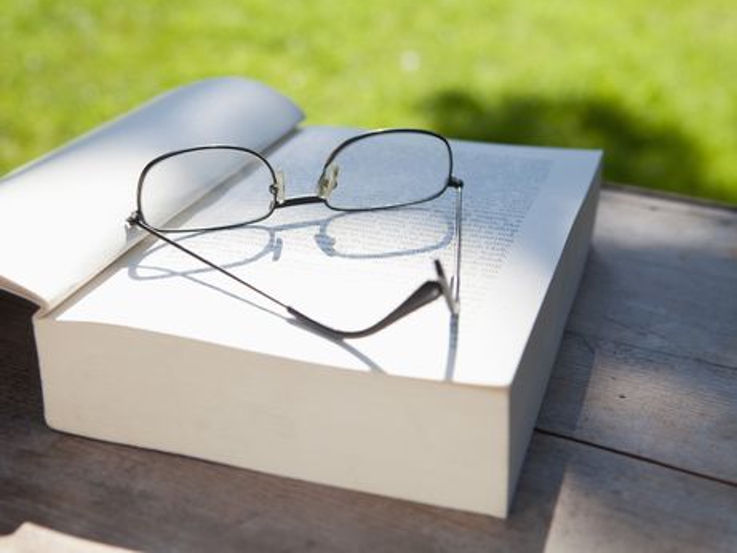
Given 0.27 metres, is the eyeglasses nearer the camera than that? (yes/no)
no
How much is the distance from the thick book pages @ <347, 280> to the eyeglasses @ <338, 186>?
0.105 metres
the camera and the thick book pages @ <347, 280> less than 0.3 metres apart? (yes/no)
no
